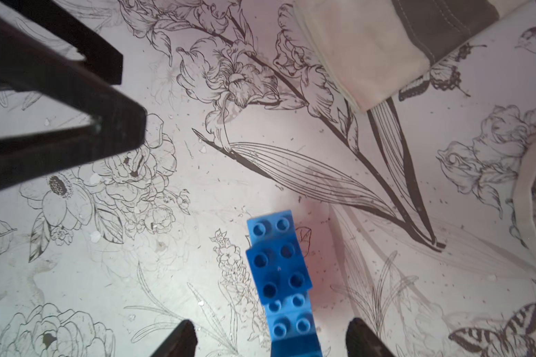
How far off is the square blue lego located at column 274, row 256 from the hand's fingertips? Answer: 44 mm
